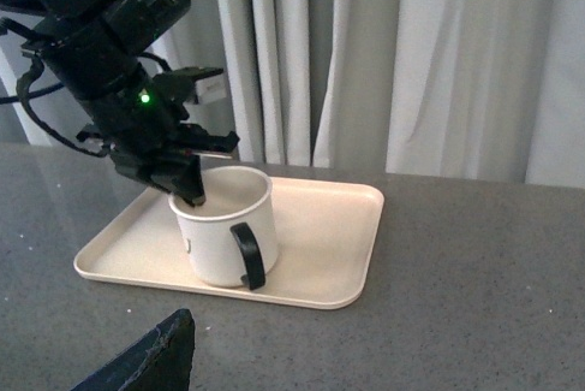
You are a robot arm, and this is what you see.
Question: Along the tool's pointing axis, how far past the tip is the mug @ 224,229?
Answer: 284 millimetres

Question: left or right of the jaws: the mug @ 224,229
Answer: Left

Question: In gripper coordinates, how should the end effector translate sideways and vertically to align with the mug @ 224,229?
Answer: Left: 123 millimetres; down: 149 millimetres

